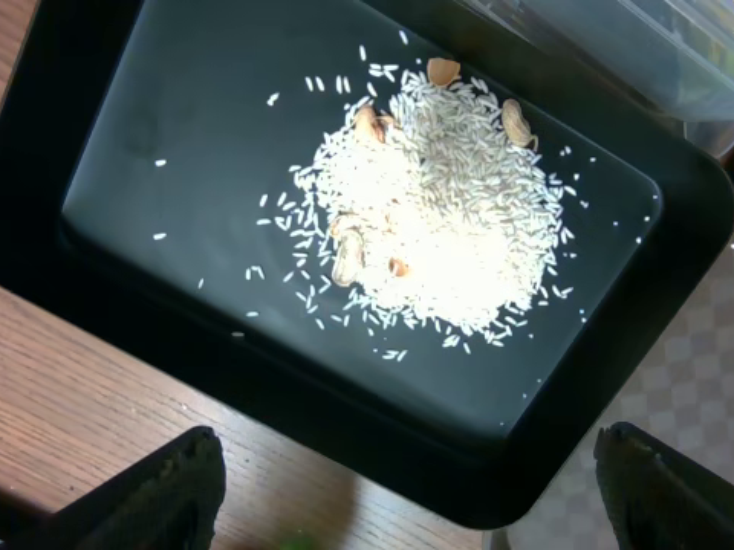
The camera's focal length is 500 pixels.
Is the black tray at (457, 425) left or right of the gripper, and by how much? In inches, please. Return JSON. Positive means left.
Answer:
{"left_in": -1.1}
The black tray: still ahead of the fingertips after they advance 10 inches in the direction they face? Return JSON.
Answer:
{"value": false}
